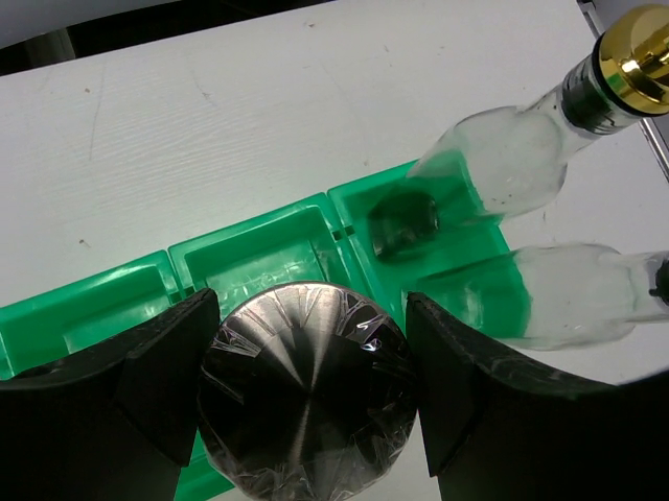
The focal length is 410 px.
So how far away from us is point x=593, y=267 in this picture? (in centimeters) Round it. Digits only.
19
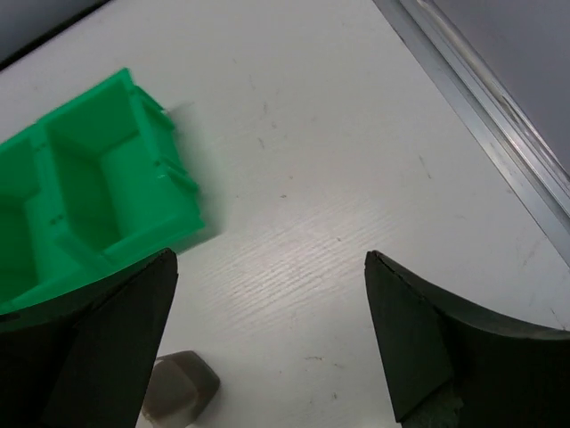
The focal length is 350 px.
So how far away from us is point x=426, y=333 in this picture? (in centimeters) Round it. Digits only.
9
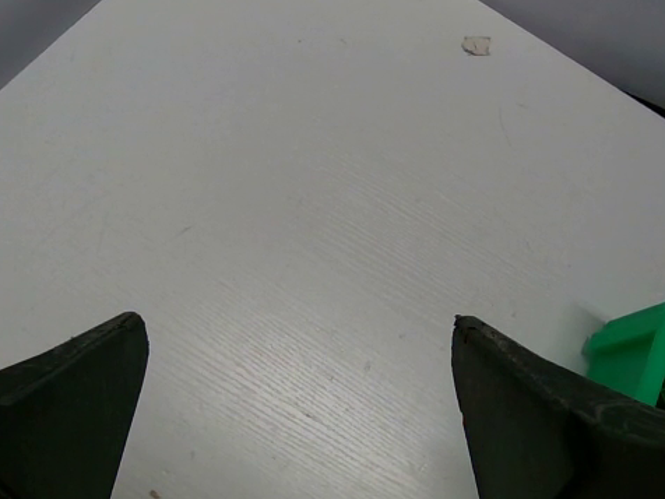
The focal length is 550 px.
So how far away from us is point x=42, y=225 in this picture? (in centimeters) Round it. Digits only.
36
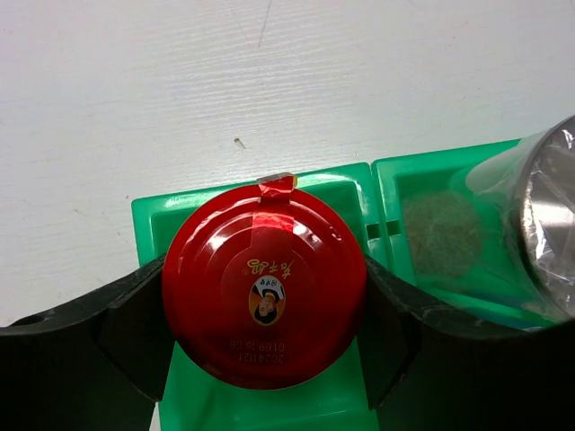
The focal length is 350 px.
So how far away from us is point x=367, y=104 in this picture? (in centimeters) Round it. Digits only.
26
